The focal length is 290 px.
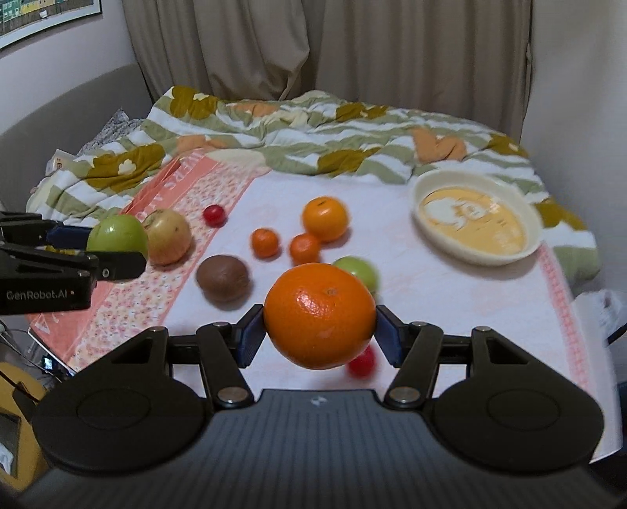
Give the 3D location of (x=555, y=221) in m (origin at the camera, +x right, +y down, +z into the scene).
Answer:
(0.535, -0.043, 0.495)

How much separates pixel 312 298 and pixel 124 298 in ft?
1.01

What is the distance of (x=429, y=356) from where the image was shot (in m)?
0.07

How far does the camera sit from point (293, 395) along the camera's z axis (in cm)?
5.8

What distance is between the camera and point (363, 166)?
0.77m

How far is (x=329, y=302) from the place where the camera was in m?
0.12

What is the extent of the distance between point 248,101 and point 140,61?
0.79 metres

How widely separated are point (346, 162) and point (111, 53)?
150.3 centimetres

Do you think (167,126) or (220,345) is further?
(167,126)

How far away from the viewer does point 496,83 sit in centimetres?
112.9

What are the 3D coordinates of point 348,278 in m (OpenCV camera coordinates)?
(0.014, 0.017, 0.133)

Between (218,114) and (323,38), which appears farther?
(323,38)

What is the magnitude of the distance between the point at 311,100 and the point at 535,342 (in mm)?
1303

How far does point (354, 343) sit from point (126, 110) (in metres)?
1.75

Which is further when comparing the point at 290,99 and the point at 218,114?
the point at 290,99

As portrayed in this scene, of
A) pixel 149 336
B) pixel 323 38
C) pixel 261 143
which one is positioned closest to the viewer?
pixel 149 336

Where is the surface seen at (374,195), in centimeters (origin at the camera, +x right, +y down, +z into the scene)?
(8.6, -6.8, 43.3)

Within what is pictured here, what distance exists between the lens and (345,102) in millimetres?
1284

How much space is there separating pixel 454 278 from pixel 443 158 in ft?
2.35

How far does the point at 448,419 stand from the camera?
0.150 feet

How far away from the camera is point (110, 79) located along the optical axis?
43.10 inches

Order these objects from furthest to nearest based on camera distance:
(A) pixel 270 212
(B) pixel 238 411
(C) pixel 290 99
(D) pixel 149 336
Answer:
(C) pixel 290 99 → (A) pixel 270 212 → (D) pixel 149 336 → (B) pixel 238 411

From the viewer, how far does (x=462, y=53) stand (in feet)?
3.55
